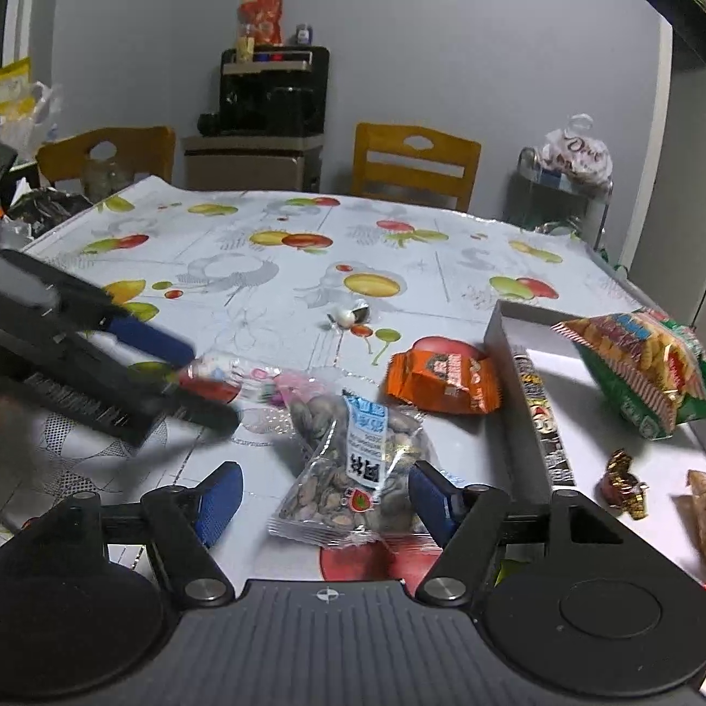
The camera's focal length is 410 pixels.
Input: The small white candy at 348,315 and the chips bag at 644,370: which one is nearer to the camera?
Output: The chips bag is closest.
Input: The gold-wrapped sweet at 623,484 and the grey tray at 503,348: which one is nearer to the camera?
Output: The gold-wrapped sweet is closest.
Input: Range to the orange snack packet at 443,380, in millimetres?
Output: Maybe 225mm.
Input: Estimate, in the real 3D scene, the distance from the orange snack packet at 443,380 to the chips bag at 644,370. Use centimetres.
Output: Roughly 12.8cm.
